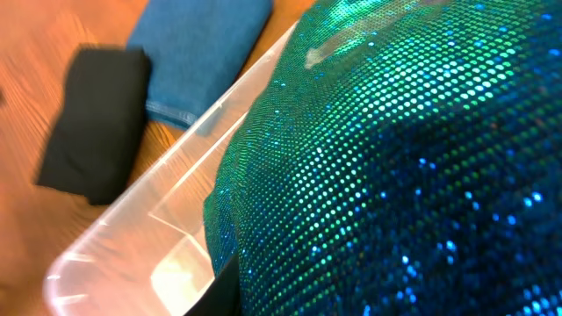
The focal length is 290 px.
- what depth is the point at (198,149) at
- 32.0 centimeters.
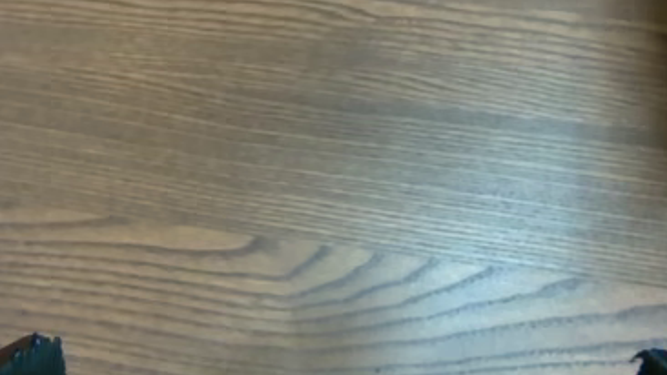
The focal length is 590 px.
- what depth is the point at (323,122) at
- 35.6 centimeters.
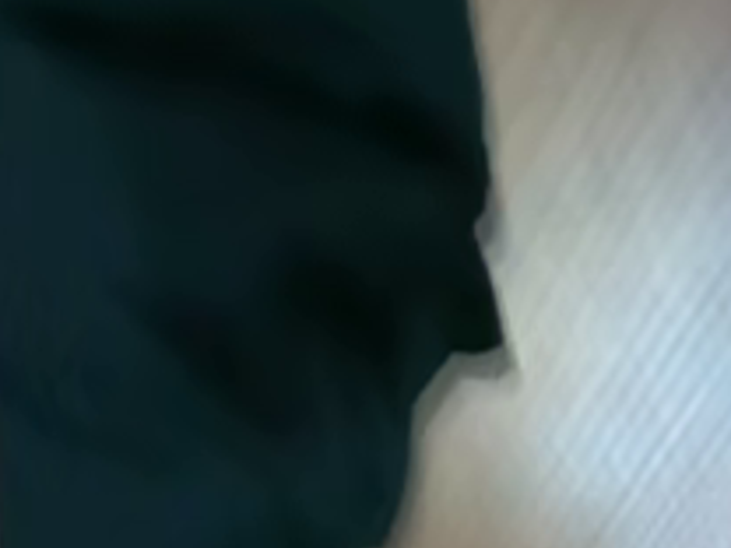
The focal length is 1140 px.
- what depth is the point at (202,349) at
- 31.3 centimeters.
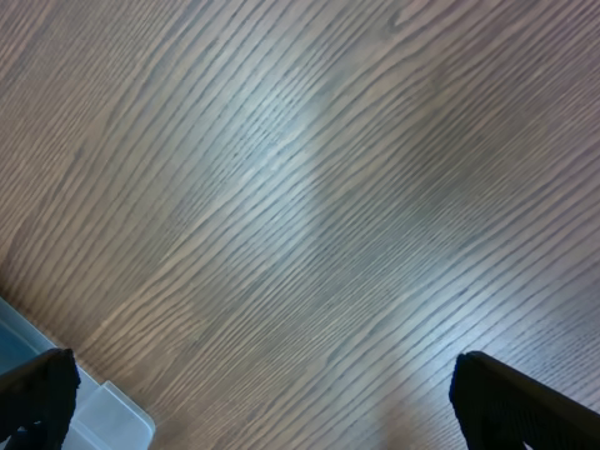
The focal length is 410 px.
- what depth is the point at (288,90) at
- 31.2 centimeters.
